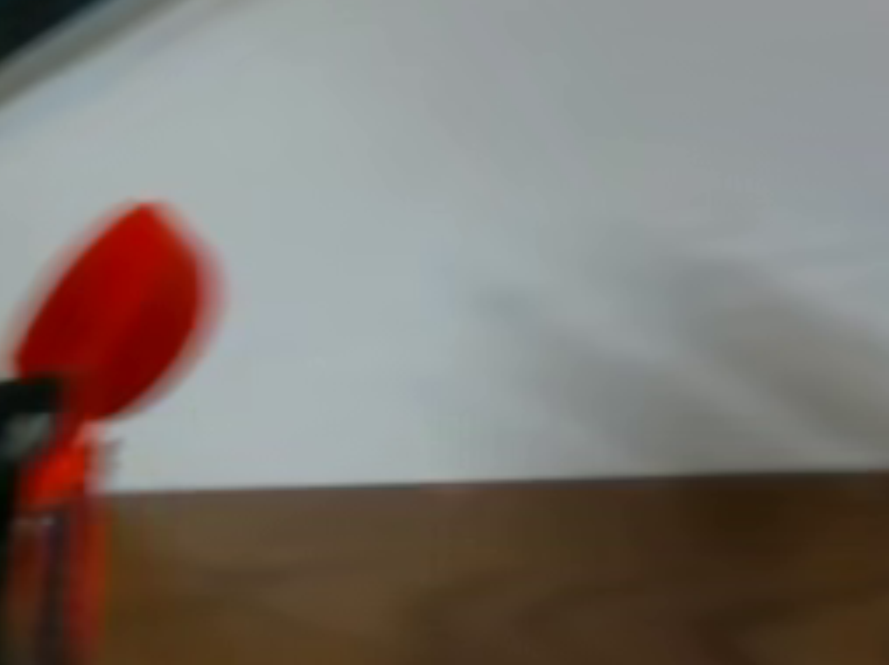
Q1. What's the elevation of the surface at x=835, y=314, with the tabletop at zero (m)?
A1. 0.110 metres

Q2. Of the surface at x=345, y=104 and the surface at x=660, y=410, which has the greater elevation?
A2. The surface at x=345, y=104

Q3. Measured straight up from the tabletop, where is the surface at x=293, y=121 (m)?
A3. 0.284 metres

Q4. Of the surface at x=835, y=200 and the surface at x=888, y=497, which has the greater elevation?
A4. The surface at x=835, y=200

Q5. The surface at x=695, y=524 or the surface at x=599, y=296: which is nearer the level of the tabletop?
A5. The surface at x=695, y=524

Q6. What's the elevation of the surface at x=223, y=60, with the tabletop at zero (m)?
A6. 0.327 metres

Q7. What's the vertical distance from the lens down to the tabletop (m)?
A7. 0.430 metres

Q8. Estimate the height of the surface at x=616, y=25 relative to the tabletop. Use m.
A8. 0.274 metres

